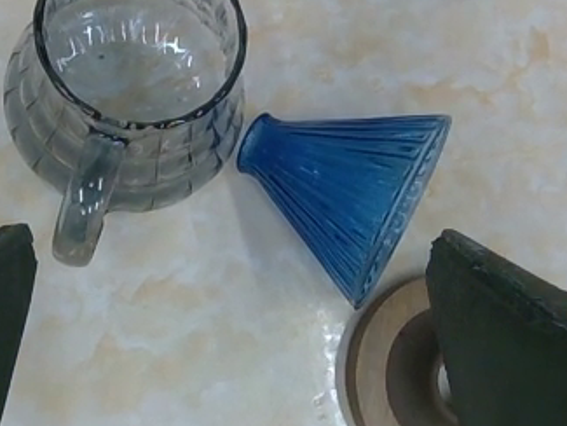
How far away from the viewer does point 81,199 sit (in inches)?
9.22

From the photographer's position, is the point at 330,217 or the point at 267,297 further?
the point at 267,297

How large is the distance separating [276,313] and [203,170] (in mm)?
80

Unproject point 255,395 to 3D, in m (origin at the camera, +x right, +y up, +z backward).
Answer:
(-0.014, -0.084, -0.324)

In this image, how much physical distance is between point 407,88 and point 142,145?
177mm

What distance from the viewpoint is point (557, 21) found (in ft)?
1.340

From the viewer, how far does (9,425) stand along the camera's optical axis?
290 millimetres

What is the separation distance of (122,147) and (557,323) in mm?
174

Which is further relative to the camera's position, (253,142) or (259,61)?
(259,61)

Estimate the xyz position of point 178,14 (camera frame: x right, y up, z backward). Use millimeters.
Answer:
(-48, 91, -304)

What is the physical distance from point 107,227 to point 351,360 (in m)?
0.131

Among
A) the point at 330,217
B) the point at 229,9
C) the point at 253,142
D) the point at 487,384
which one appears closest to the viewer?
the point at 487,384

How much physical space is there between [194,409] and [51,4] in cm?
18.7

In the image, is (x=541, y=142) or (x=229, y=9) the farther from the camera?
(x=541, y=142)

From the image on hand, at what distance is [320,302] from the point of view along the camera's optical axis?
340 mm

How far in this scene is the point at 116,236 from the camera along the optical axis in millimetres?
315

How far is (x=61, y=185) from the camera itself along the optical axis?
288 millimetres

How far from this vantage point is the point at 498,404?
11.6cm

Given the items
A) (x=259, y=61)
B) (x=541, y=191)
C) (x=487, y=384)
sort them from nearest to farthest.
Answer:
(x=487, y=384), (x=259, y=61), (x=541, y=191)

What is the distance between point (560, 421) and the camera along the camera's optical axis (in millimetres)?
94

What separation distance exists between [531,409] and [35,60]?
194mm

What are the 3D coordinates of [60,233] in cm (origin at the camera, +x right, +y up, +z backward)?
(-8.0, -0.7, -23.9)

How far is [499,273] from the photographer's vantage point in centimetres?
11.8
